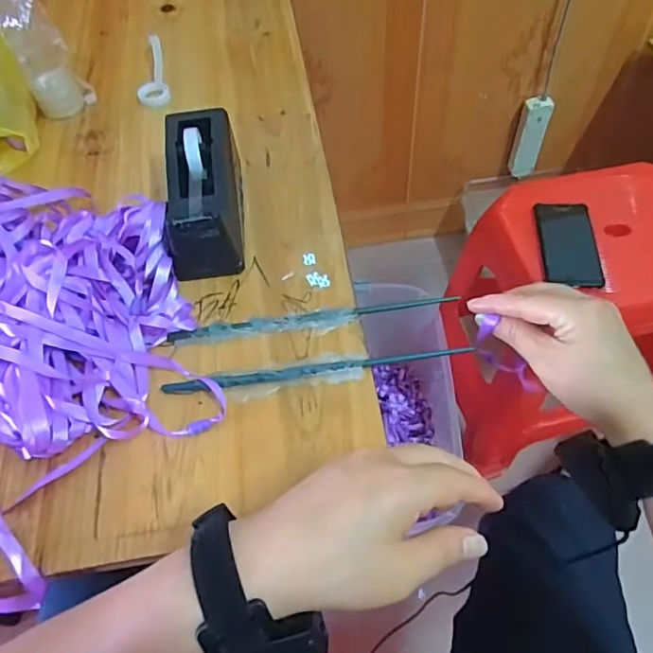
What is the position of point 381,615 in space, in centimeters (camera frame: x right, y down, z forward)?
(9.9, 51.5, 94.4)

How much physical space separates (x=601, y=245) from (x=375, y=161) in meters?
0.543

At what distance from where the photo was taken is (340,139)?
109.9 cm

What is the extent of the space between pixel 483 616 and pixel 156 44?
736mm

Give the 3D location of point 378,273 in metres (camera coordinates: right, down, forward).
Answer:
(0.146, -0.151, 1.495)

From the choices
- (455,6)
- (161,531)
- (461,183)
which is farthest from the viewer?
(461,183)

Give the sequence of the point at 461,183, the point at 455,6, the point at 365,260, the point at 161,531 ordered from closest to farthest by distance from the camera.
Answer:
the point at 161,531
the point at 455,6
the point at 461,183
the point at 365,260

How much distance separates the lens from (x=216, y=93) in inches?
24.28

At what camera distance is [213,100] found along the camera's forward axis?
610mm

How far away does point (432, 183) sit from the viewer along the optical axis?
1281 mm

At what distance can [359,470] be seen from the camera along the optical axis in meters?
0.281

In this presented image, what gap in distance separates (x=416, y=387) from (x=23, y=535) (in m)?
0.873

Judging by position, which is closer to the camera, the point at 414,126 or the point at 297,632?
the point at 297,632

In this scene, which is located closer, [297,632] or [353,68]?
[297,632]

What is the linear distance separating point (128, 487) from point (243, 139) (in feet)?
1.238

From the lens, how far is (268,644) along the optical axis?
0.263 metres

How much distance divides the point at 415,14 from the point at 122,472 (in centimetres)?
93.0

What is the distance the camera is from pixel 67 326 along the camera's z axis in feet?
1.347

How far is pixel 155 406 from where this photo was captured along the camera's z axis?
0.398 metres

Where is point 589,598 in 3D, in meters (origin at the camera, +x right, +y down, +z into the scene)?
(0.250, 0.259, 0.505)

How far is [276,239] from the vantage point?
486 millimetres

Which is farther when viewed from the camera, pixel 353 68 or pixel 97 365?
pixel 353 68

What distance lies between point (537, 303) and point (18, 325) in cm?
39.0
